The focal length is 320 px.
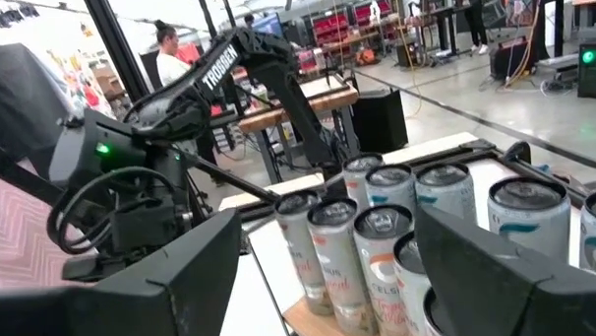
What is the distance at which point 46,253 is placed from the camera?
6.632ft

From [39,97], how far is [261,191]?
2460 millimetres

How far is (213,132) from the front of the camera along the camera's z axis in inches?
83.94

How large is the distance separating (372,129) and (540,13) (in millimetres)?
2411

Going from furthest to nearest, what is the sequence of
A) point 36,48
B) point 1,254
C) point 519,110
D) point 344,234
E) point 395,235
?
point 519,110 > point 36,48 > point 1,254 > point 344,234 > point 395,235

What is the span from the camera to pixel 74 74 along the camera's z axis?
9.145 feet

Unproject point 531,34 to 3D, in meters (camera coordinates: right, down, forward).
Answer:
(2.579, -1.463, 3.474)

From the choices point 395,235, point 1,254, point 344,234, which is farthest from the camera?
point 1,254

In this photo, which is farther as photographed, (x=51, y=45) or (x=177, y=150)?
(x=51, y=45)

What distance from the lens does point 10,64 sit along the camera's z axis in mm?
2171

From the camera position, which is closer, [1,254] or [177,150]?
[177,150]

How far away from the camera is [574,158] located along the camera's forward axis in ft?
6.560

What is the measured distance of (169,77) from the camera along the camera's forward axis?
277.6cm

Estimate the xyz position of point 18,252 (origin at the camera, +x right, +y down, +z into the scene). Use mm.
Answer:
(-1622, 492, 1826)

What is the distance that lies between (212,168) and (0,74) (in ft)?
7.679

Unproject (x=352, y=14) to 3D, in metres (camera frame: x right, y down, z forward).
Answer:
(0.896, -2.511, 5.196)

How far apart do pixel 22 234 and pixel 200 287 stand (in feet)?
8.214

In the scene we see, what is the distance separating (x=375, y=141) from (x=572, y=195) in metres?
2.363

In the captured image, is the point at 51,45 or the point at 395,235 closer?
the point at 395,235

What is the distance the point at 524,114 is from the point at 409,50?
2.709 meters

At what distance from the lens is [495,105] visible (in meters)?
3.154

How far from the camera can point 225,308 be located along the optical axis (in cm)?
9.0

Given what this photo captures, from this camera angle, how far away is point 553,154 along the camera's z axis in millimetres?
2110
